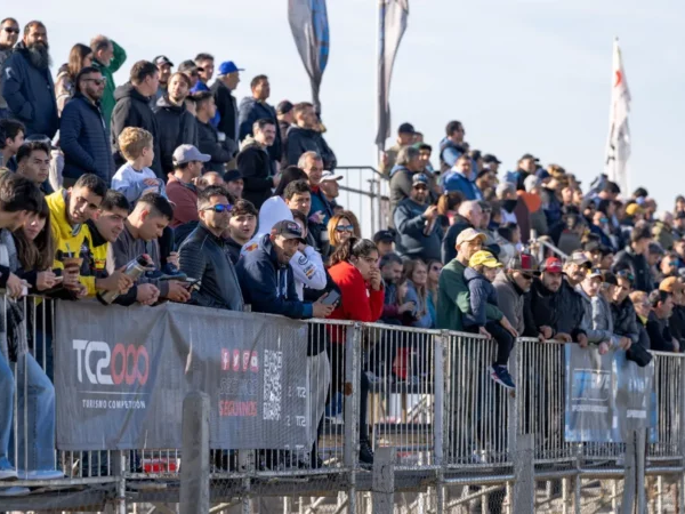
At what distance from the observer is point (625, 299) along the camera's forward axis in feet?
56.7

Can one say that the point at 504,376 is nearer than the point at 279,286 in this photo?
No

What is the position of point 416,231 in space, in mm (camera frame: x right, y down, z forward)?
(811, -283, 17519)

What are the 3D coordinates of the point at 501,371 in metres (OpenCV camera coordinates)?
(1.38, 0.99, 13.76)

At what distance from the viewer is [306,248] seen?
1169 centimetres

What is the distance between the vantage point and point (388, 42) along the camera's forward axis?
23737mm

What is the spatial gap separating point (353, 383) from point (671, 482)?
8417 millimetres

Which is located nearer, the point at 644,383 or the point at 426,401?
the point at 426,401

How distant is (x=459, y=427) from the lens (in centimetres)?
1313

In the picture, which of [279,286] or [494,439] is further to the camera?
[494,439]

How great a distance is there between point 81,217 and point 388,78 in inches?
573

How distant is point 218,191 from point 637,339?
7495mm

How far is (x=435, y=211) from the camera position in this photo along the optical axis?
57.9 feet

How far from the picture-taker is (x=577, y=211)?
81.9 feet

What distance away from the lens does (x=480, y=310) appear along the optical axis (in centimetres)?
1344

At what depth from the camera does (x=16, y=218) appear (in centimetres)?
834

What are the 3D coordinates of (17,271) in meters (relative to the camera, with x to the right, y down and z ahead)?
(-1.71, 0.08, 8.37)

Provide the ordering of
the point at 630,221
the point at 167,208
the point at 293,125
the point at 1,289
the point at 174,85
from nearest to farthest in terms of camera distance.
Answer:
the point at 1,289, the point at 167,208, the point at 174,85, the point at 293,125, the point at 630,221

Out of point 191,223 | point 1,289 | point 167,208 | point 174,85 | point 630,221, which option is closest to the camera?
point 1,289

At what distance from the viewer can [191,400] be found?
29.7 feet

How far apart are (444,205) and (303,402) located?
24.0 feet

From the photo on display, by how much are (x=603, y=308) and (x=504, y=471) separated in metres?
3.08

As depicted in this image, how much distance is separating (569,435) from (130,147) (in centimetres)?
546
